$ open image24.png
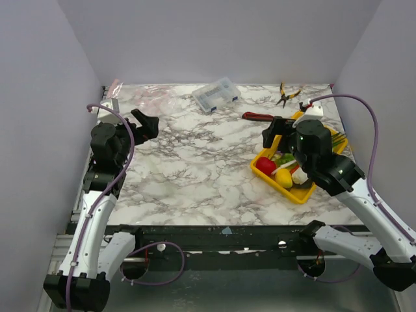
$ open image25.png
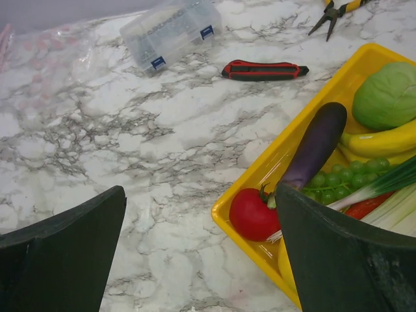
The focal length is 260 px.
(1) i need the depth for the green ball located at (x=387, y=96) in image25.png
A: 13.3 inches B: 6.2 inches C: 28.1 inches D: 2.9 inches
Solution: A
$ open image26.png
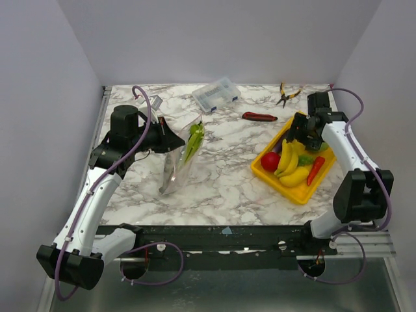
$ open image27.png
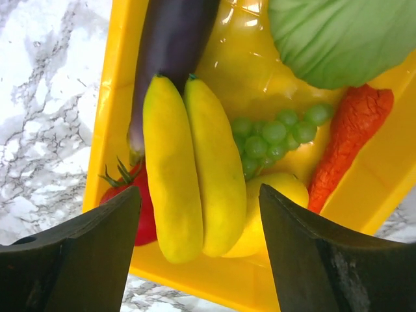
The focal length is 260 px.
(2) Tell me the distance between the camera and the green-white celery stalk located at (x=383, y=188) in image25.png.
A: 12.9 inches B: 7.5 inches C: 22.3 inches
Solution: A
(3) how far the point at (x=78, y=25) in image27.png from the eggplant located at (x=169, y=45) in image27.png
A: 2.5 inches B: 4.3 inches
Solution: B
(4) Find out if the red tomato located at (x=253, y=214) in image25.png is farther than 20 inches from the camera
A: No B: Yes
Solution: A
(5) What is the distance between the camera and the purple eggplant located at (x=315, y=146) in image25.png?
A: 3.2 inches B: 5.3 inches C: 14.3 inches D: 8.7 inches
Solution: C
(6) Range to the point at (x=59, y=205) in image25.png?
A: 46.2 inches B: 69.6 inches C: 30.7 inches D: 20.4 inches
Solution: D
